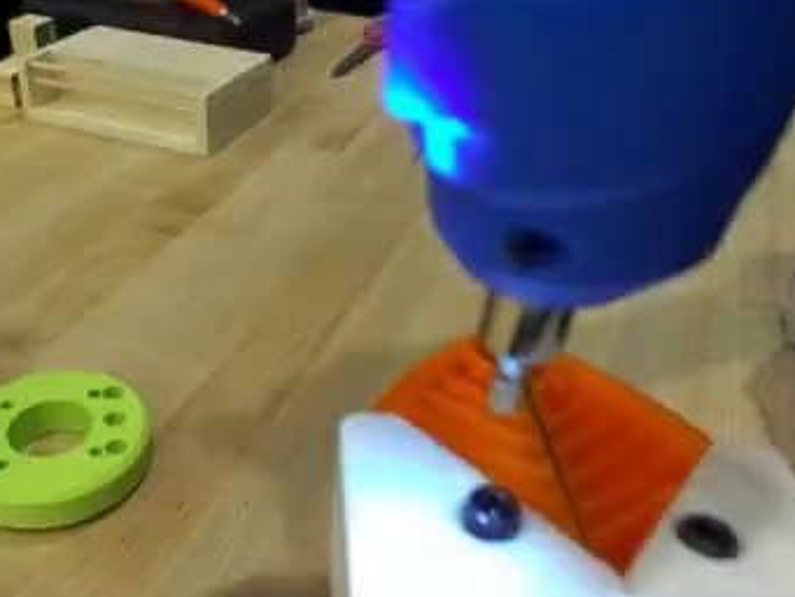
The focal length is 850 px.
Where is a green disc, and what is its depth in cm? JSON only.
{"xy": [52, 439], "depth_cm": 40.0}
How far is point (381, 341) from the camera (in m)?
0.48
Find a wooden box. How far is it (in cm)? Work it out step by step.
Position in the image: (117, 85)
Edges: (22, 67), (268, 111)
Span in pixels = sqrt((268 - 22)^2 + (111 - 67)^2) = 250 px
Real span: about 21.4 cm
Depth = focal length * real span / span in pixels = 850 * 21.4 / 250 = 72.8 cm
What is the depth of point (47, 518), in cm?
35.2
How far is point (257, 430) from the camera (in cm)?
41.4
